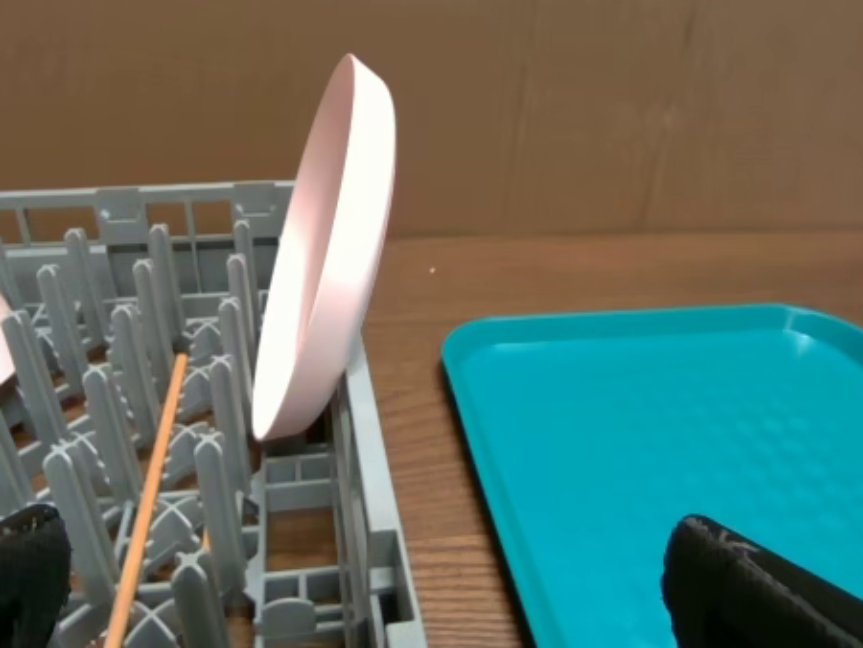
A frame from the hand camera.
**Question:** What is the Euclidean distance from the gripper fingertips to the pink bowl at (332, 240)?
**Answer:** Straight-line range from the fingertips to the pink bowl at (332, 240): 133 mm.

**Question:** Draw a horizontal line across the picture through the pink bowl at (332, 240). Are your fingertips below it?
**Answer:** Yes.

